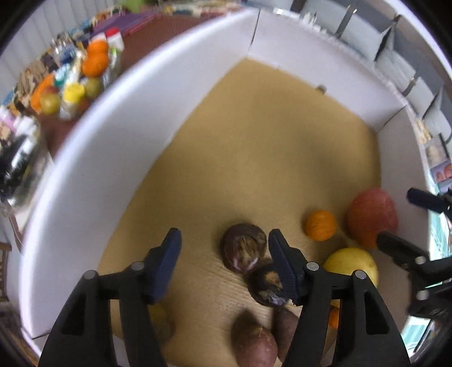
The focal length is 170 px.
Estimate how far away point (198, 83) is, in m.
0.17
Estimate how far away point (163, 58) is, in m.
0.09
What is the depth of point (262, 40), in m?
0.21
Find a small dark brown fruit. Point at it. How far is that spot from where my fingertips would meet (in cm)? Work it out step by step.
Where the fingertips would meet: at (223, 232), depth ≈ 13.1 cm
Small dark brown fruit: at (243, 241), depth ≈ 12.8 cm
Ahead = object depth - fingertip depth = 12.8 - 13.1 = -0.3 cm
Right of the fingertips ≈ 1.6 cm
Down from the fingertips ≈ 0.7 cm
Straight-line distance = √(ahead² + right² + down²) = √((-0.3)² + 1.6² + 0.7²) = 1.8 cm
